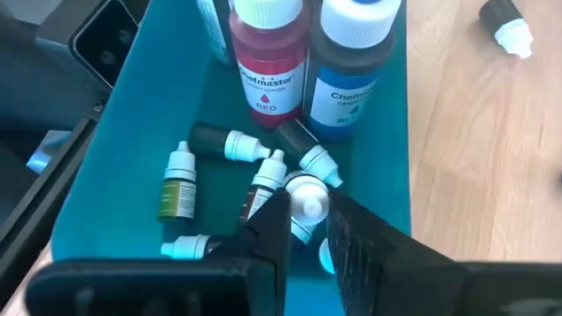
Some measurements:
camera to the red bottle seen at (270, 61) distance pls
Give it in centimeters. Leave out the unit. 12.4
camera to the small bottle seen at (307, 198) distance pls
Give it in centimeters. Leave out the unit. 10.4
camera to the blue bottle seen at (355, 66) distance pls
Give it in centimeters. Leave out the unit. 11.4
